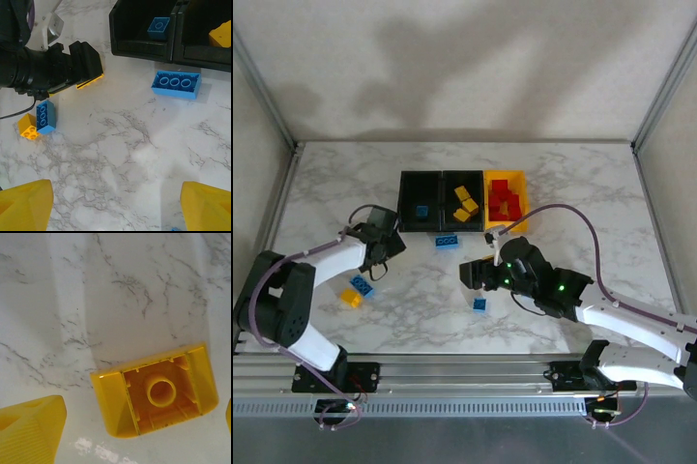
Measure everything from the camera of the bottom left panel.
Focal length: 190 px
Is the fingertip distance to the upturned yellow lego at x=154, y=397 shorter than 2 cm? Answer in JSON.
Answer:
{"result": true}
